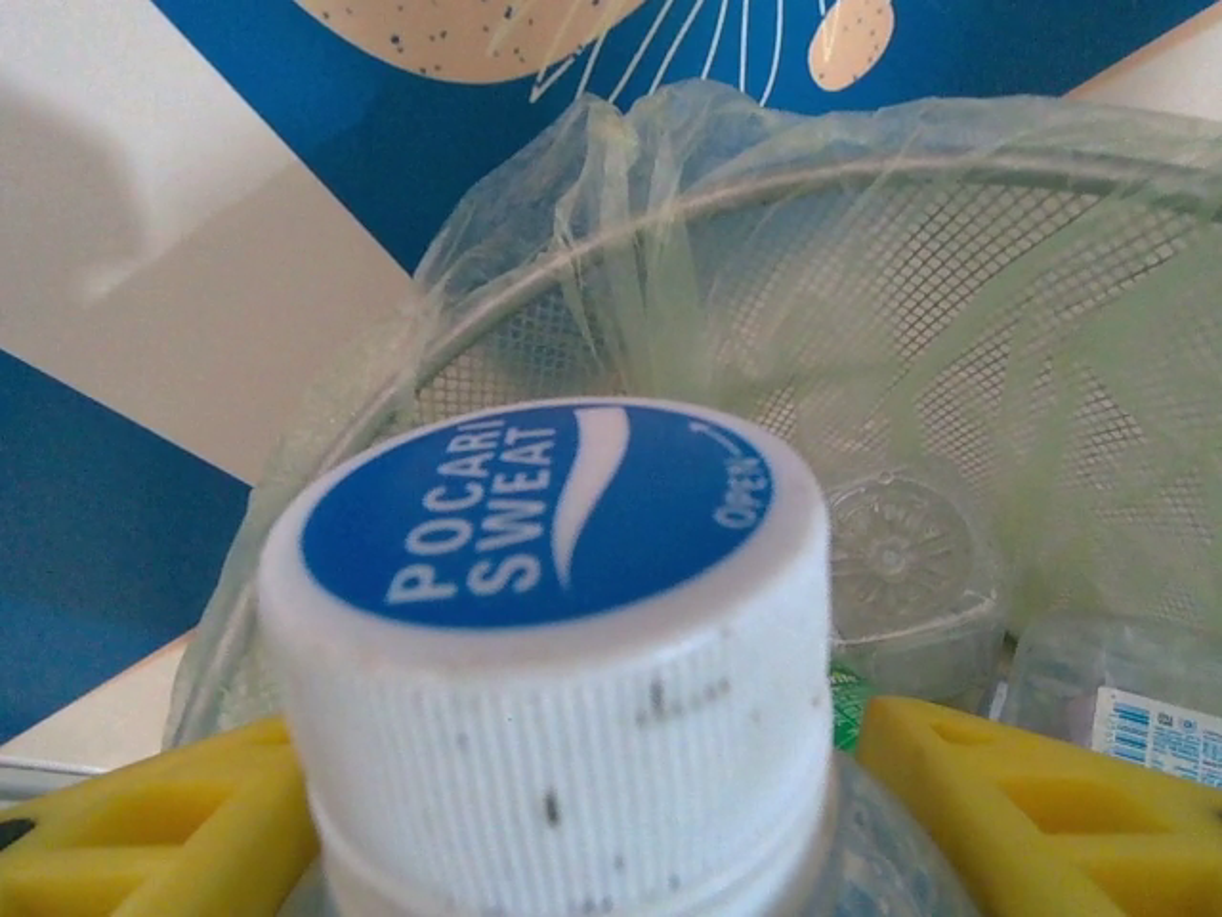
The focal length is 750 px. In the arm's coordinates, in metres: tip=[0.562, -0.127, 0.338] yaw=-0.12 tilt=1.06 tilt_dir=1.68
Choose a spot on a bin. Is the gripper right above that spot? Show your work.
Bin: pixel (917, 325)
Spot straight below the gripper: (624, 737)
Offset right in the image ≈ 0.053 m
Offset up in the image ≈ 0.106 m
Image right, in the arm's axes = (cos(yaw), sin(yaw)) = (cos(-0.12), sin(-0.12)) = (0.993, -0.120)
Image up, in the arm's axes = (-sin(yaw), cos(yaw)) = (0.120, 0.993)
Move = offset right · image right + offset up · image up = 0.053 · (0.993, -0.120) + 0.106 · (0.120, 0.993) = (0.065, 0.099) m
Goal = tip + move = (0.562, -0.127) + (0.065, 0.099) = (0.627, -0.028) m
Distance to move = √(0.065² + 0.099²) = 0.118 m
Lined up (within 0.02 m)? 0.118 ≥ 0.02, so no
